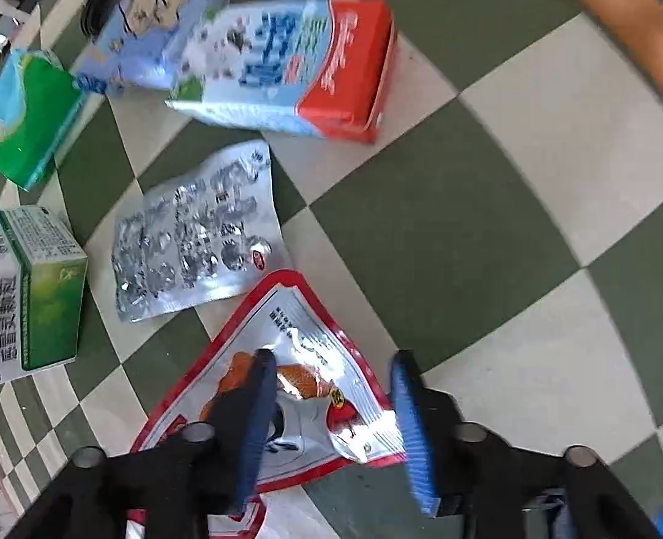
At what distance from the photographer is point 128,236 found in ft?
0.520

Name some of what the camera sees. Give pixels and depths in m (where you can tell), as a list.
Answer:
- silver foil wrapper (194, 230): 0.143 m
- pale blue packet (151, 26)

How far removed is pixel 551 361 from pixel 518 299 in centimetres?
2.3

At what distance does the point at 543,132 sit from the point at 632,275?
0.055 m

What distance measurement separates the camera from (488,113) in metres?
0.109

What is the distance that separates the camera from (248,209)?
135 millimetres

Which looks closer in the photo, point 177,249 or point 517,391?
point 517,391

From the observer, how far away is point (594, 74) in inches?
3.71

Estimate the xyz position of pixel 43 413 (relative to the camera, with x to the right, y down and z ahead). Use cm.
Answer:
(-20.6, 10.3, 19.8)

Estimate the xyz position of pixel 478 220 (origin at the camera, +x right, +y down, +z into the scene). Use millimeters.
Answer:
(45, -15, 109)

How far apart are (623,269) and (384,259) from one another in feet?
0.262

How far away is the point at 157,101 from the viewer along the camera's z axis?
0.168 m

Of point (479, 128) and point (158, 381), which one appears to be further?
point (158, 381)

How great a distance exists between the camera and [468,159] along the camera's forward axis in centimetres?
11.2

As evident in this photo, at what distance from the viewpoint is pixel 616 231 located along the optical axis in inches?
3.66

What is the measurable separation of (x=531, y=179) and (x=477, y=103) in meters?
0.031

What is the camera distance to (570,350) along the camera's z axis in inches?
3.91
